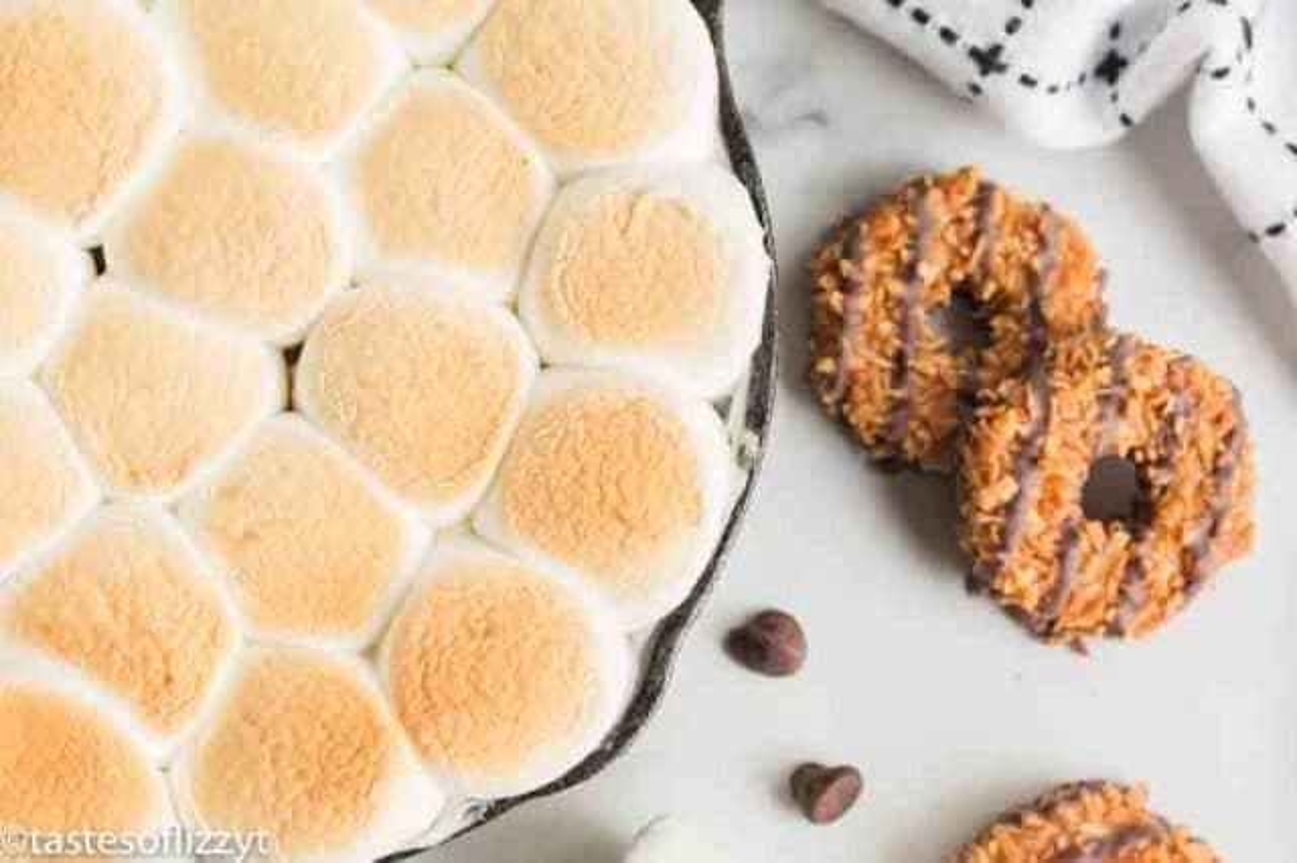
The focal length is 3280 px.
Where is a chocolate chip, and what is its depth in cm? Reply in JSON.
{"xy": [769, 645], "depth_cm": 56.5}
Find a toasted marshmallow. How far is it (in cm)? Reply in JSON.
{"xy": [613, 489], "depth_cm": 48.9}
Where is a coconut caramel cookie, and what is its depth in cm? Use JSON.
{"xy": [1056, 471], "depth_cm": 54.7}
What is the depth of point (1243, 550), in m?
0.57
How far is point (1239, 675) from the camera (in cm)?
58.2
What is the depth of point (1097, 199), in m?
0.58
